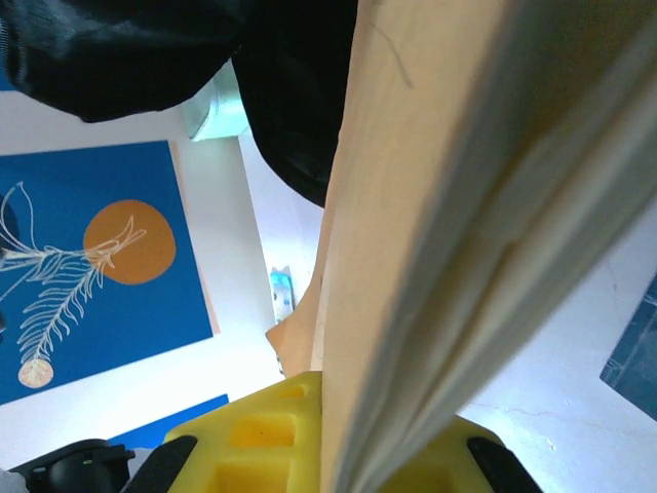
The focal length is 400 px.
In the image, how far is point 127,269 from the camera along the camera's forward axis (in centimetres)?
76.7

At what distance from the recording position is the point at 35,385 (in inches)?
27.09

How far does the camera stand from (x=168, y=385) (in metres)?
0.793

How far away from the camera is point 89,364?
2.389ft

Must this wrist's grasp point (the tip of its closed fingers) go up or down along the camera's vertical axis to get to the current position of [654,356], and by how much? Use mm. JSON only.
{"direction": "down", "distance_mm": 34}

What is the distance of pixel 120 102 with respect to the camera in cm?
23.3

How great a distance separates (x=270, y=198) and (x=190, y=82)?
480mm

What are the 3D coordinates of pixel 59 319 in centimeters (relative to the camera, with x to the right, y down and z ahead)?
(-47.4, 13.4, 70.9)

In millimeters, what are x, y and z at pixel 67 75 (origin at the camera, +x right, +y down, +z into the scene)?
(-133, -87, 205)

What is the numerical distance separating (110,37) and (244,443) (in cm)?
21.9

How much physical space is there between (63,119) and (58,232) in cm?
20.7

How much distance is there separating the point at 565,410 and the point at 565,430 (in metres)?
0.018

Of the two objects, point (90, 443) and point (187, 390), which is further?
point (187, 390)

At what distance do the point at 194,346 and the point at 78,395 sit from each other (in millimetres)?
215

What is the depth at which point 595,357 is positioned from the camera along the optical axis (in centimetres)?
27.8

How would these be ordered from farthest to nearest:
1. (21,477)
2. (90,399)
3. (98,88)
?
(90,399), (21,477), (98,88)

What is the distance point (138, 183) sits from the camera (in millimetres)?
781

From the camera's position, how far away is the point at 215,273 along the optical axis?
2.767 ft

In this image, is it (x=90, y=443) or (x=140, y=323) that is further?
(x=140, y=323)

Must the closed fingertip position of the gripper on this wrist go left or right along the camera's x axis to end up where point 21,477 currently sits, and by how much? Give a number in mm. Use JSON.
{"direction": "left", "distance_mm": 266}

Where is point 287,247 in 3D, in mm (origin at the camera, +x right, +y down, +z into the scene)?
(-66, 4, 720)

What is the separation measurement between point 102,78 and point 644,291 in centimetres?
34.1

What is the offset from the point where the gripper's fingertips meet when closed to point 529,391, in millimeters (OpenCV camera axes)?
(169, 88, 239)

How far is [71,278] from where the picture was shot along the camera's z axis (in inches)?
28.39

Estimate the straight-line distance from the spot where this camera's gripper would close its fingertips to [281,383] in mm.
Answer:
16

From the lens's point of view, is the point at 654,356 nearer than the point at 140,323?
Yes

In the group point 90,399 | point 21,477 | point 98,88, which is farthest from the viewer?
point 90,399
